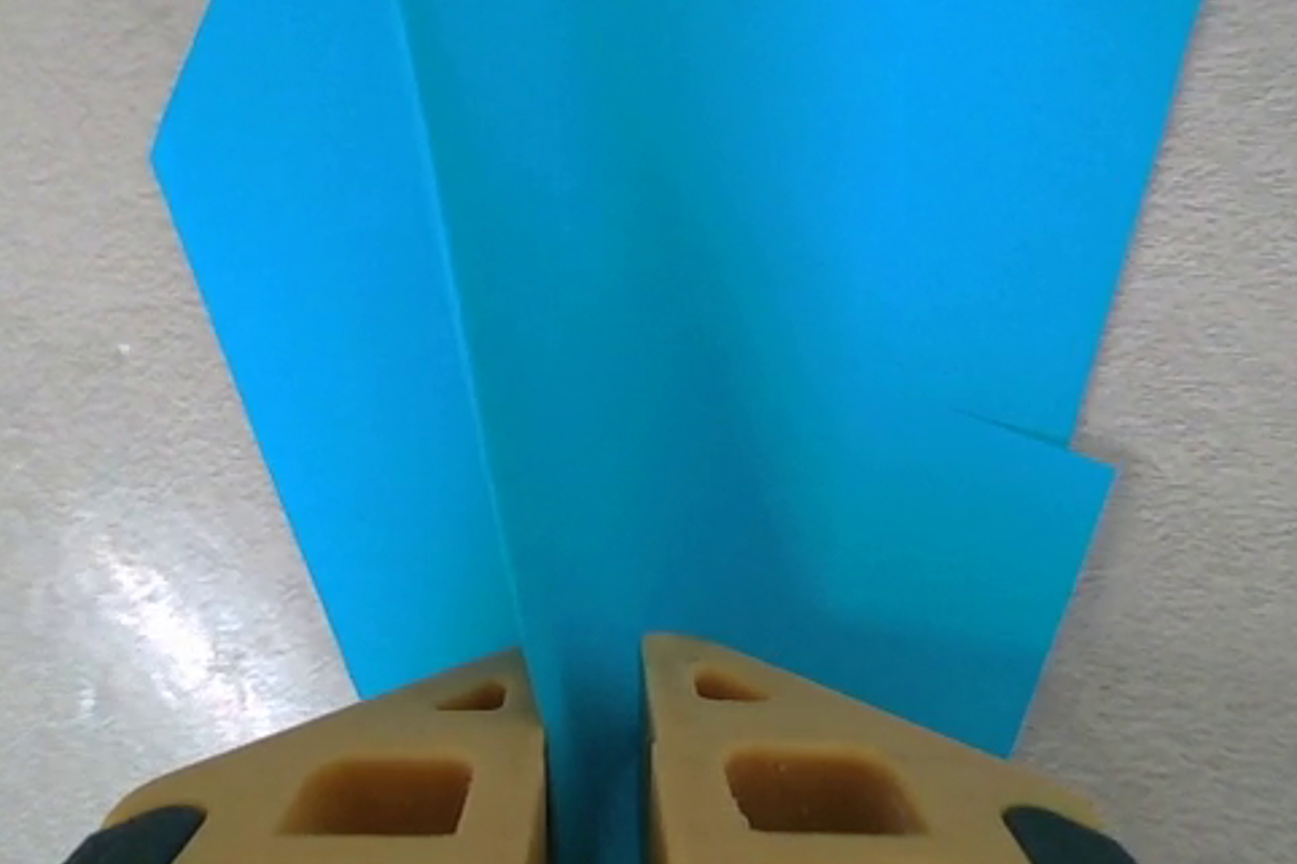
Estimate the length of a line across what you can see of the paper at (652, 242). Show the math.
Real size ~ 9.8 cm
Edges: (165, 127), (1095, 347)
Size in the image = sqrt((1095 - 165)**2 + (347 - 127)**2) = 956 px
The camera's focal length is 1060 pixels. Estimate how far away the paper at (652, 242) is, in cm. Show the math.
Depth = focal length * real size / size in the image = 1060 * 9.8 / 956 = 10.9 cm
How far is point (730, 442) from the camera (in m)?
0.10
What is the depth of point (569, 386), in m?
0.10
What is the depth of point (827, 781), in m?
0.07
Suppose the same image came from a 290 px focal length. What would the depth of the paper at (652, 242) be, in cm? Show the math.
Depth = focal length * real size / size in the image = 290 * 9.8 / 956 = 3.0 cm
